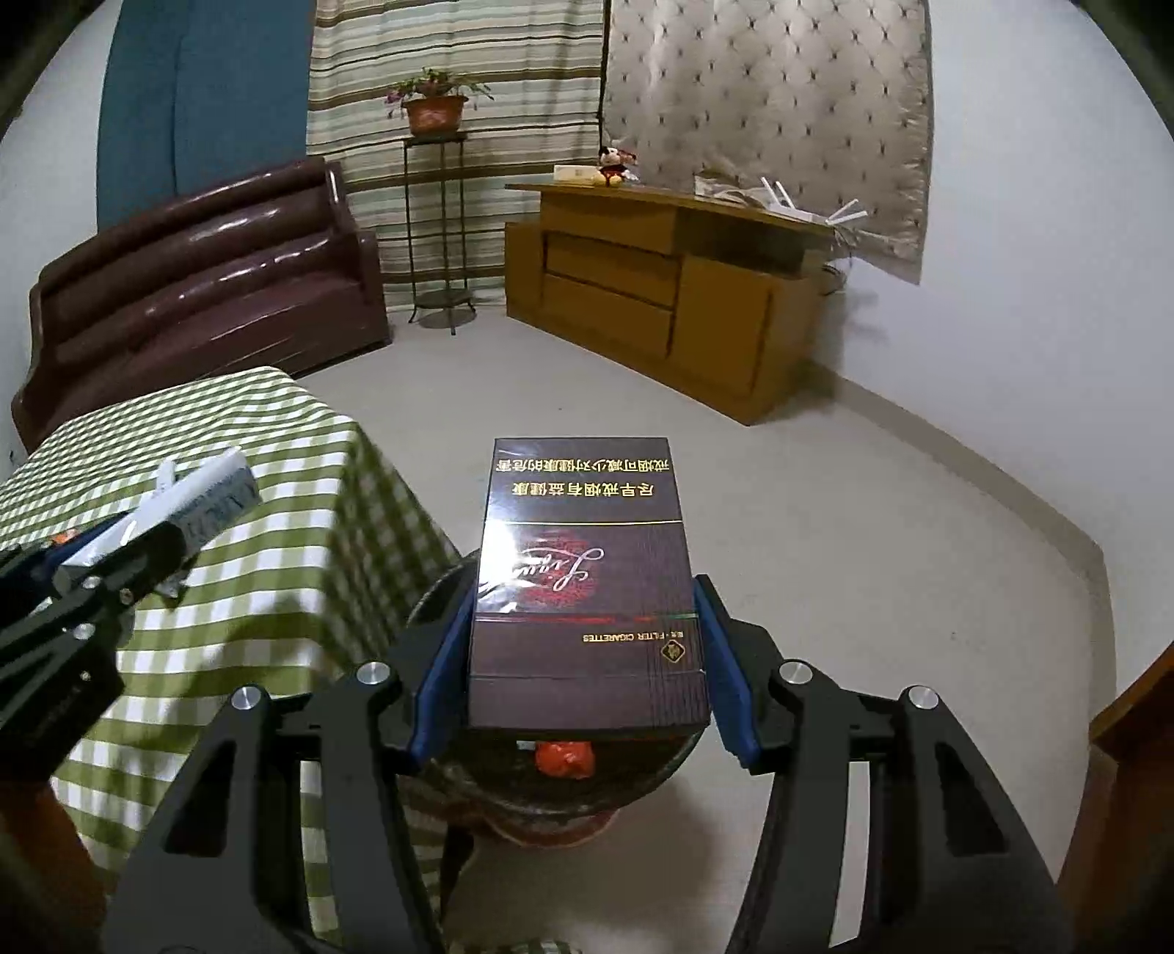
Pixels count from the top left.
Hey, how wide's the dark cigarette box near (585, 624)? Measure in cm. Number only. 4.9
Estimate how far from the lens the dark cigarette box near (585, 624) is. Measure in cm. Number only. 9.6
